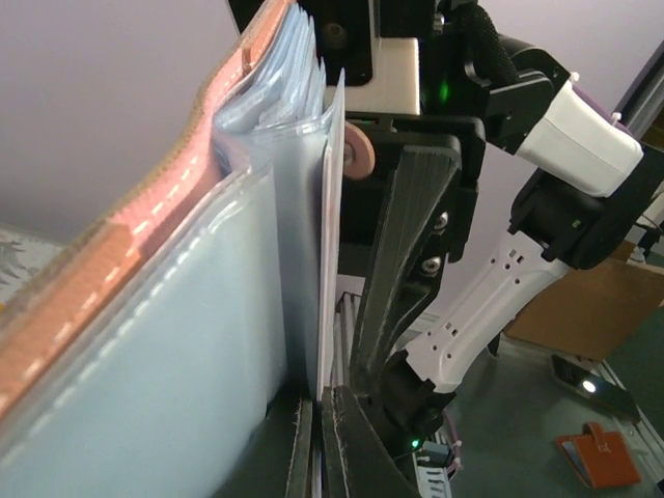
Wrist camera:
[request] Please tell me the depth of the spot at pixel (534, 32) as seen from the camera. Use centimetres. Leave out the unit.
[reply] 62.3
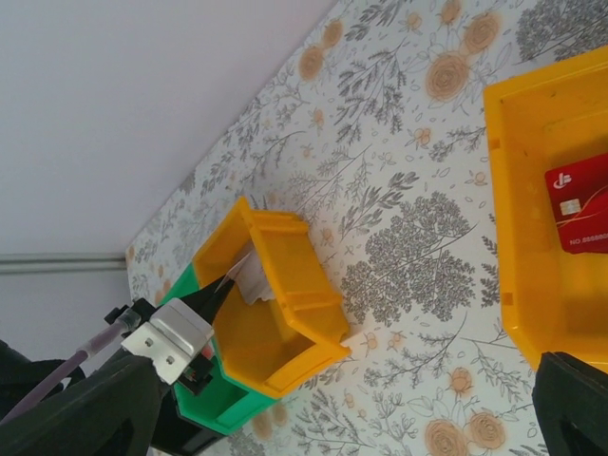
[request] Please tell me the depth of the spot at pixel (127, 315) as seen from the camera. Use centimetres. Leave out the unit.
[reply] 33.8
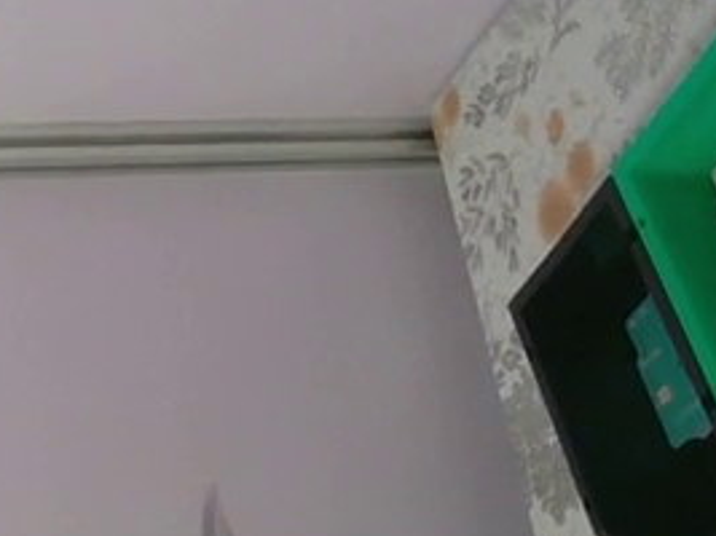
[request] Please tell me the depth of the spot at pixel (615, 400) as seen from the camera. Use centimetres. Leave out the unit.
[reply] 64.5
